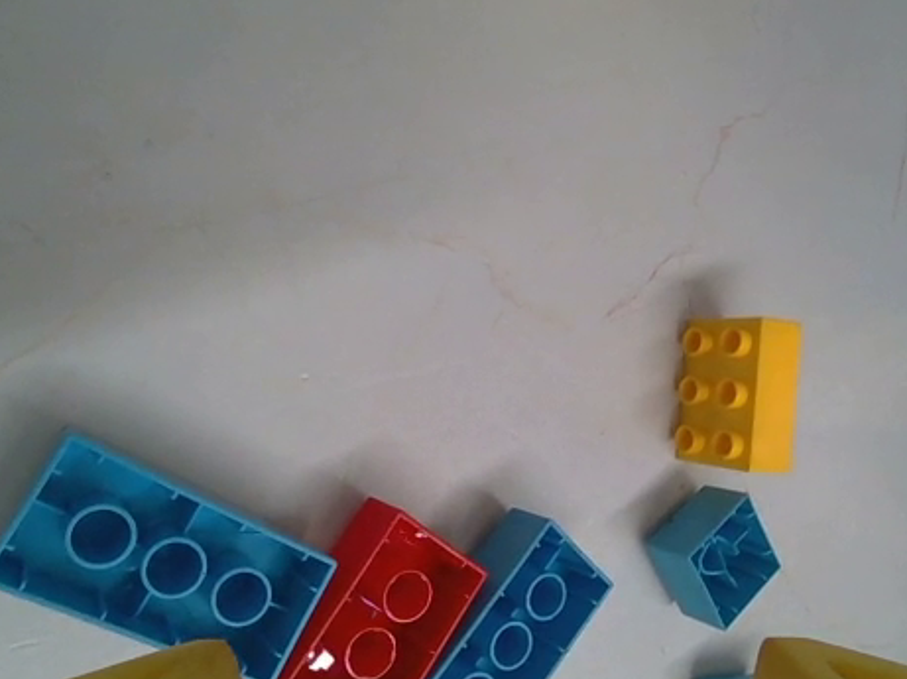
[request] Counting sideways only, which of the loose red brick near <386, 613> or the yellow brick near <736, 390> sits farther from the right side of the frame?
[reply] The loose red brick
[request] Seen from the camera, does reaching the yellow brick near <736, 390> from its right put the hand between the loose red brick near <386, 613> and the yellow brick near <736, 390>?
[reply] No
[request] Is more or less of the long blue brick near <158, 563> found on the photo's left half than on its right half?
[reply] More
